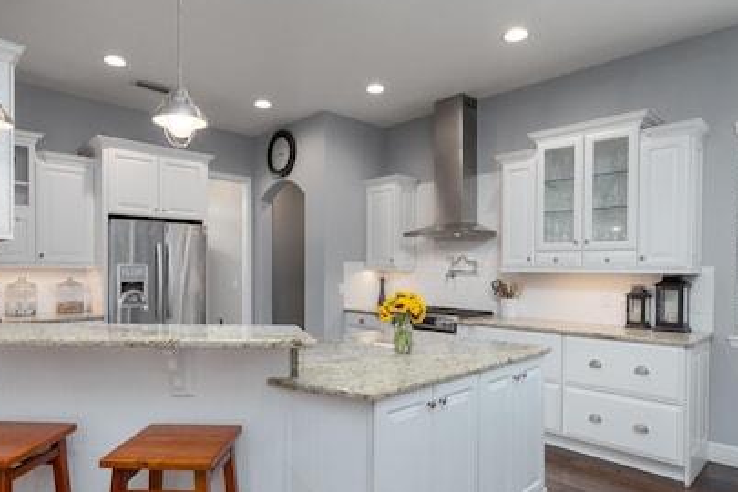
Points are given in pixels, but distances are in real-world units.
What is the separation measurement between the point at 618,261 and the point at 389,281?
2.53 m

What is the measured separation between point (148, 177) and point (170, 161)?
275 mm

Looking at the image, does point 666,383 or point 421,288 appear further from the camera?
point 421,288

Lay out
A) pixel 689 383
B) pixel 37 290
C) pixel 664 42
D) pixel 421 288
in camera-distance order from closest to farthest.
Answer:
pixel 689 383 → pixel 664 42 → pixel 37 290 → pixel 421 288

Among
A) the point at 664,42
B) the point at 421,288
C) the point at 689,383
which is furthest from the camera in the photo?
the point at 421,288

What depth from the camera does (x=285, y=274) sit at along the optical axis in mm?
5914

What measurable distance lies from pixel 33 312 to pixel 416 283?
12.0ft

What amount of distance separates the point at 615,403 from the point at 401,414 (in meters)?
2.18

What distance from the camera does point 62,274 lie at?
461cm

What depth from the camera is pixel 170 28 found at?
3.46 m

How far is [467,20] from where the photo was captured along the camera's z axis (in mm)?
3397

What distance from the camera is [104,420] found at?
6.12ft

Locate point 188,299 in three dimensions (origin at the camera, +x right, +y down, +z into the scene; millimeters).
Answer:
(-1724, 522, 4714)

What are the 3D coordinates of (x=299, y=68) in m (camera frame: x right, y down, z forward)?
(-0.57, -1.42, 4.15)

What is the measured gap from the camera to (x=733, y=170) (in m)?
3.47

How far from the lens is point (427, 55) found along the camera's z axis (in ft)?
12.9

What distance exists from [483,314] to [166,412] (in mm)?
3381

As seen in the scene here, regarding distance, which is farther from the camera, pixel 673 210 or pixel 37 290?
pixel 37 290

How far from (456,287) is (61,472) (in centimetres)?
391

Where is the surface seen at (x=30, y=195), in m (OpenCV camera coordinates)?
(-2.85, -0.41, 4.16)

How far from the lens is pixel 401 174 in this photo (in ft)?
18.3

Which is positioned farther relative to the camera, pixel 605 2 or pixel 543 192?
pixel 543 192

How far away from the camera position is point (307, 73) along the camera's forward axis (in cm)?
426
